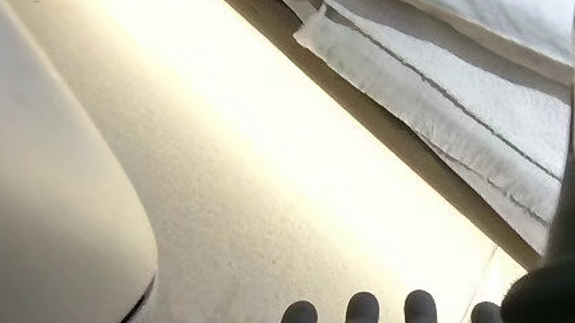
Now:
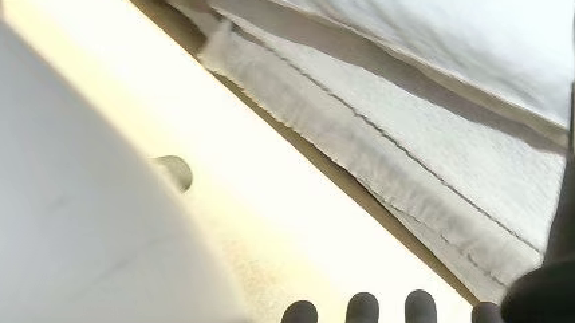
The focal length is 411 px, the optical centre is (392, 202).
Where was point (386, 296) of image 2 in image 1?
[425, 259]
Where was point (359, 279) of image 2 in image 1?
[402, 243]
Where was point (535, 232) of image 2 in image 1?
hidden
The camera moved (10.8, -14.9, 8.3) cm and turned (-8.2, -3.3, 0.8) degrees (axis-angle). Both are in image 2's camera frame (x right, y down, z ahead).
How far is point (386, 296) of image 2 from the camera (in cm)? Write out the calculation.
In image 1: (425, 259)
Lens distortion: small
With the camera's turn undone = (425, 259) rotated by (8.2, 3.3, -0.8) degrees = (449, 199)
Parallax in y = 199 - 296 = -97 px
Pixels from centre = 199 - 202 = -3 px
Depth = (focal length * move down - pixels from centre * move ahead) / parallax = (411 * (-14.9) - (-3) * 8.3) / (-97) = (-6123.9 - (-24.9)) / (-97) = -6099 / (-97) = 62.9 cm
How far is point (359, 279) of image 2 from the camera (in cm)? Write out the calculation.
In image 1: (402, 243)
Lens distortion: small
With the camera's turn undone = (402, 243) rotated by (8.2, 3.3, -0.8) degrees = (426, 184)
Parallax in y = 184 - 279 = -95 px
Pixels from centre = 184 - 202 = -18 px
Depth = (focal length * move down - pixels from centre * move ahead) / parallax = (411 * (-14.9) - (-18) * 8.3) / (-95) = (-6123.9 - (-149.4)) / (-95) = -5974.5 / (-95) = 62.9 cm
